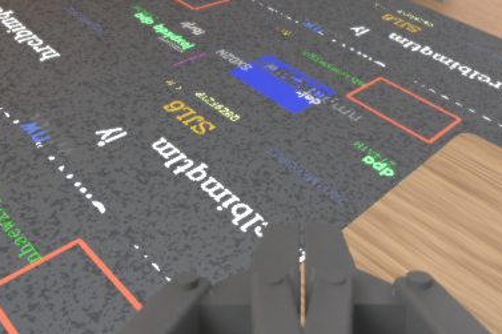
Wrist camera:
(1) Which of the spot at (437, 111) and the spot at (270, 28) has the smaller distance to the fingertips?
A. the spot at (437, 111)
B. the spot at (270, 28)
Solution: A.
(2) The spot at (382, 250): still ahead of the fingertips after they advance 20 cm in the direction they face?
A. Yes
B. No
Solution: B.
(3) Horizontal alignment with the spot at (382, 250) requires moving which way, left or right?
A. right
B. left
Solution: A.
